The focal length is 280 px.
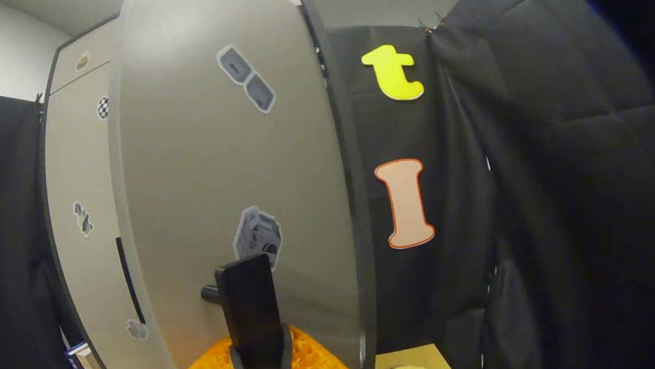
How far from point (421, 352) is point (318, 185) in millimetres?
843

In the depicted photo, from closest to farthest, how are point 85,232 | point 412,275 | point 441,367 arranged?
point 85,232 < point 441,367 < point 412,275

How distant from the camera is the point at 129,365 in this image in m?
0.281

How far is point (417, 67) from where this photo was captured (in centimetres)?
97.6

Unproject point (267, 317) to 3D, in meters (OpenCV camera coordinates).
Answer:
(-0.026, 0.070, 0.113)

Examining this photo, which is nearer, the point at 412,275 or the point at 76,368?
the point at 76,368

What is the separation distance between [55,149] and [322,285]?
0.505 m

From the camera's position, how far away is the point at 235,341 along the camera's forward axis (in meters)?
0.100

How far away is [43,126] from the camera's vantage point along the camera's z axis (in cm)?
29.8

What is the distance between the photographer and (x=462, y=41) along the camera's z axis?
2.579 ft

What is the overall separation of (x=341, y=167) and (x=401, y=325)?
0.846 meters

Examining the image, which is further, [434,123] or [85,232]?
[434,123]

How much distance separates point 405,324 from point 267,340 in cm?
94.7

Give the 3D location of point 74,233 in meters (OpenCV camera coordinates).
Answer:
(-0.395, 0.077, 0.292)

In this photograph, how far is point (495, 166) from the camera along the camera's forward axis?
2.692ft

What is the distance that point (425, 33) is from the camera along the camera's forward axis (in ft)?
3.296

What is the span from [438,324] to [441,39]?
125.0 centimetres

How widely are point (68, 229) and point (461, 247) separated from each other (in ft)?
3.591

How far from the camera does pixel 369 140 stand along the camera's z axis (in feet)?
3.007

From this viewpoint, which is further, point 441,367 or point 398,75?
point 398,75

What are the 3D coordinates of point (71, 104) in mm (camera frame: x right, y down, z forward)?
(-426, -183, 306)

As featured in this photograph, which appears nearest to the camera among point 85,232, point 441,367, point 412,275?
point 85,232

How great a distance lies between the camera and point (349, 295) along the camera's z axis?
302 mm
